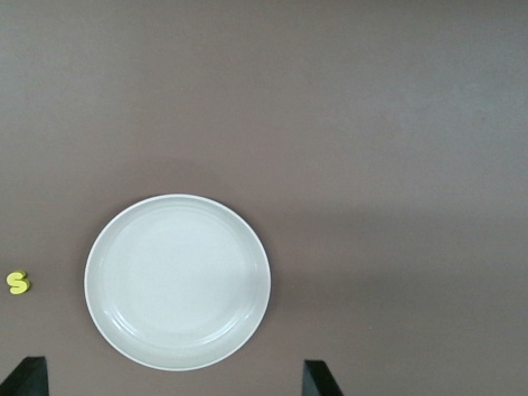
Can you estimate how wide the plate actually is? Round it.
roughly 20cm
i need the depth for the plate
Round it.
roughly 48cm
